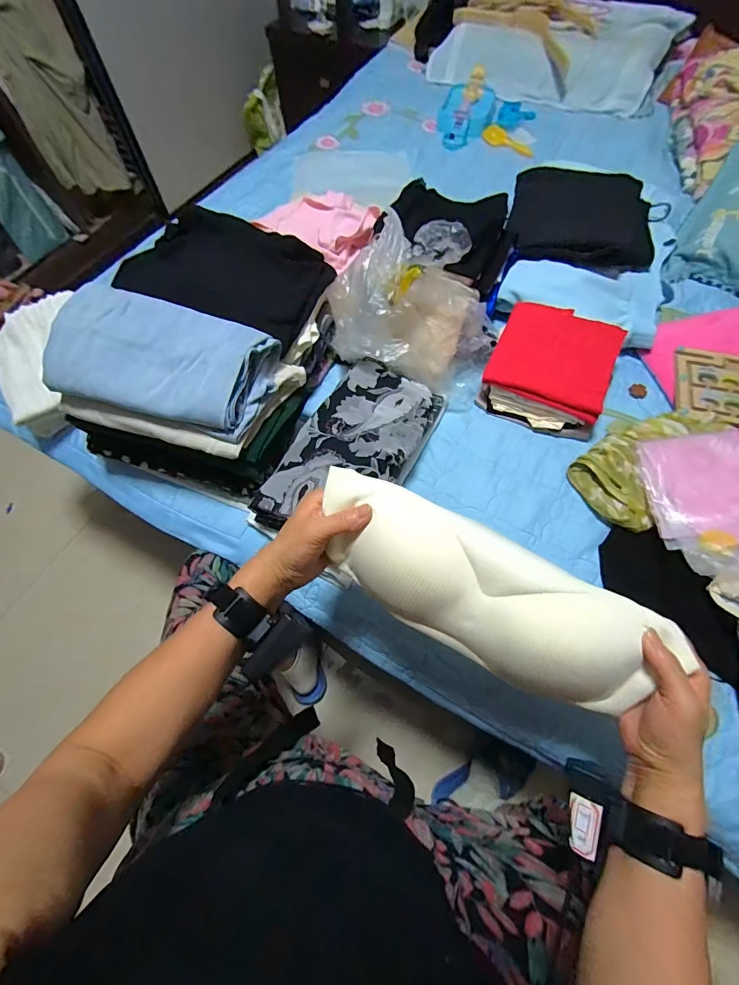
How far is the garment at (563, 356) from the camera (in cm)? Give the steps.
Edge pixels: (497, 342), (610, 382)
Physical size ≈ 20.2 cm
Apparent size = sqrt((610 - 497)^2 + (382 - 342)^2) = 120 px
Focal length ≈ 410 px
Depth = focal length * physical size / apparent size = 410 * 20.2 / 120 = 69.0 cm
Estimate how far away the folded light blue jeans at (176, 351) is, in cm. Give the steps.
Edge pixels: (51, 324), (269, 391)
Physical size ≈ 30.6 cm
Apparent size = sqrt((269 - 51)^2 + (391 - 324)^2) = 228 px
Depth = focal length * physical size / apparent size = 410 * 30.6 / 228 = 55.0 cm
